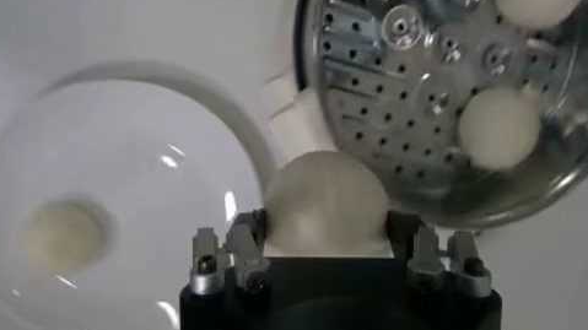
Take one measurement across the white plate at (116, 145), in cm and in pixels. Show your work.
Actual size ≈ 32.2 cm
Edges: (36, 324), (175, 92)
Size in the image = sqrt((175 - 36)^2 + (324 - 92)^2) = 270 px
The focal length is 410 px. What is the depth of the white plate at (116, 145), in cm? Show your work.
Distance from the camera = focal length * actual size / size in the image = 410 * 32.2 / 270 = 48.9 cm
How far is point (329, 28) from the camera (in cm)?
34.7
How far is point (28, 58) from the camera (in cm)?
42.0
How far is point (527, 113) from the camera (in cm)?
36.8
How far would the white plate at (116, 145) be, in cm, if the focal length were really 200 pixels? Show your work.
Distance from the camera = focal length * actual size / size in the image = 200 * 32.2 / 270 = 23.9 cm
